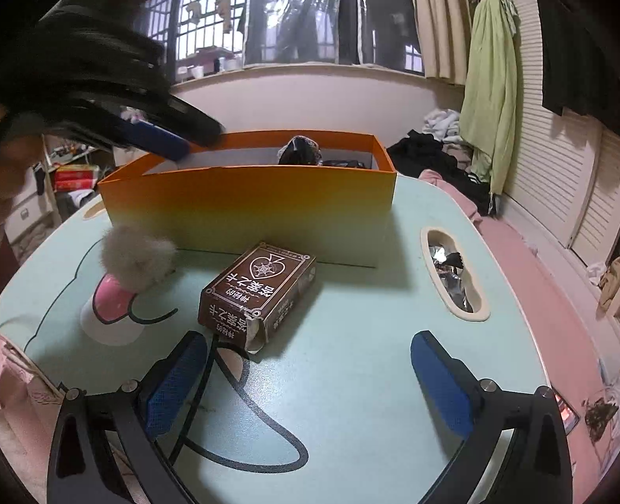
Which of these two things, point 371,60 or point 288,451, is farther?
point 371,60

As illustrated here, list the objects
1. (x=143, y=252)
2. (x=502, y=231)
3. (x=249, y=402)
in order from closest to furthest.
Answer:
(x=249, y=402) → (x=143, y=252) → (x=502, y=231)

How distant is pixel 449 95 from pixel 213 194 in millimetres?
1587

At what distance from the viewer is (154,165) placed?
0.717ft

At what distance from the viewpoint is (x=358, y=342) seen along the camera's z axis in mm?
120

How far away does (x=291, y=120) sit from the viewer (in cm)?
134.7

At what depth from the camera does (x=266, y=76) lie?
1.20 m

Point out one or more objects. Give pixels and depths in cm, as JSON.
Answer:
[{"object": "tabletop", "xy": [368, 350], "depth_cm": 11.6}, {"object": "brown card box", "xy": [258, 291], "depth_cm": 11.8}, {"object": "grey pompom", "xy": [138, 258], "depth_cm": 13.5}]

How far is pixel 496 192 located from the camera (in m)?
0.82

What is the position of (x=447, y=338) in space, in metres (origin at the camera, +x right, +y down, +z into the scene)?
(0.080, 0.049, 0.118)

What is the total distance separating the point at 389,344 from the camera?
118mm

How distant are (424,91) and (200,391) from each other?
5.309 ft

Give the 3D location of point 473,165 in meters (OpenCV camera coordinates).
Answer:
(0.826, -0.450, 0.977)

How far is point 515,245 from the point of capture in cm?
65.9

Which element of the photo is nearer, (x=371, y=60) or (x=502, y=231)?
(x=502, y=231)

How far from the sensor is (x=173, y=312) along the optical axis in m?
0.13

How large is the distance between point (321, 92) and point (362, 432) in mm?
1544

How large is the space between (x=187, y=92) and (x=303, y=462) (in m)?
1.91
